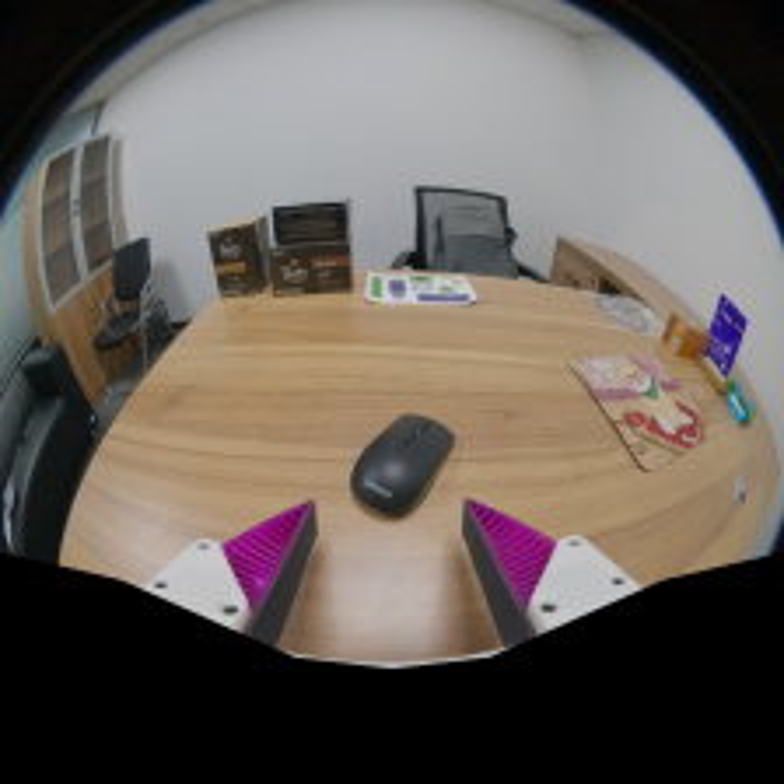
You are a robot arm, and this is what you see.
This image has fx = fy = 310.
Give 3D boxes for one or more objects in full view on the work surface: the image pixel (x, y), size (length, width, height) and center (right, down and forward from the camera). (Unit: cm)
black computer mouse: [411, 449]; [9.5, 5.3, 2.9]; [1.0, 5.9, 25.0] cm

